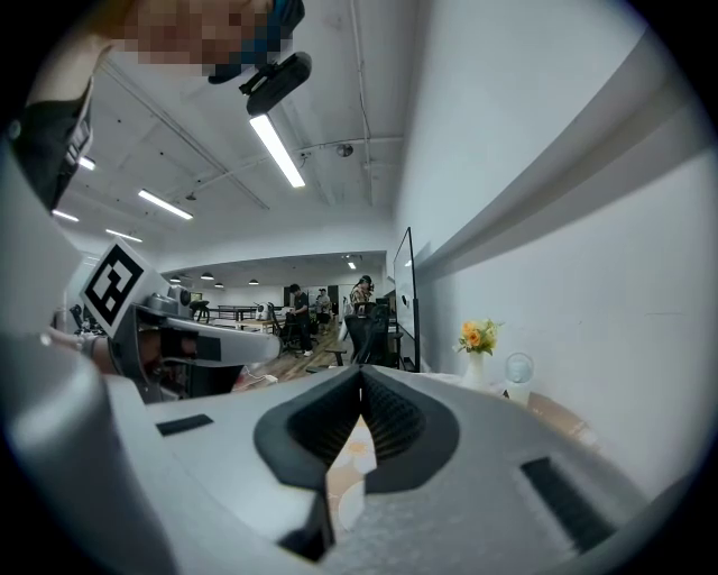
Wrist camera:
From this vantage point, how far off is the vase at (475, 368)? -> 48.2 cm.
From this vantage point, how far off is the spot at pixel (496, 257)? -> 69.2 cm.
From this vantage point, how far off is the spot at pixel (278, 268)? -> 418.4 cm.
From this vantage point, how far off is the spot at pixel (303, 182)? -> 214.3 cm.
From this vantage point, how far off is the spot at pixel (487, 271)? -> 77.4 cm.
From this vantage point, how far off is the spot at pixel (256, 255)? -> 341.0 cm.
